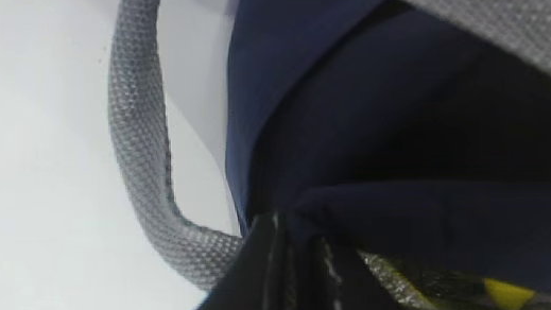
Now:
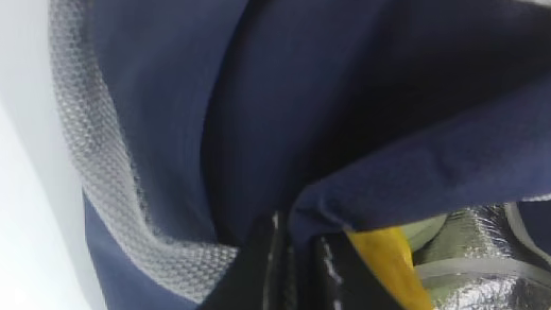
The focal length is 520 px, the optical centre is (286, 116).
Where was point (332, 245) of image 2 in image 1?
on the gripper
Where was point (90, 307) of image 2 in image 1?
hidden
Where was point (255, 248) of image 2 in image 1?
on the gripper
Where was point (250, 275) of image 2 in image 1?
on the gripper
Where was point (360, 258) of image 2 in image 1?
on the gripper
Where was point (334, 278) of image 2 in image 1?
on the gripper
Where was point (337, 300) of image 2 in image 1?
on the gripper
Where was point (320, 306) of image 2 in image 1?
on the gripper
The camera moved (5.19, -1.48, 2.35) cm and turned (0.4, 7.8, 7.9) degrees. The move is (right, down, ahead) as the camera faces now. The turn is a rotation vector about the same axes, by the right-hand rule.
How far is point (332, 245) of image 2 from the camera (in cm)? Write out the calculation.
Match in image 1: it moves with the camera, so can't triangulate
Estimated depth: about 9.9 cm
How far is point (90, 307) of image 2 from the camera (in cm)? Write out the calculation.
Match in image 1: hidden, so can't triangulate
Estimated depth: about 24.1 cm
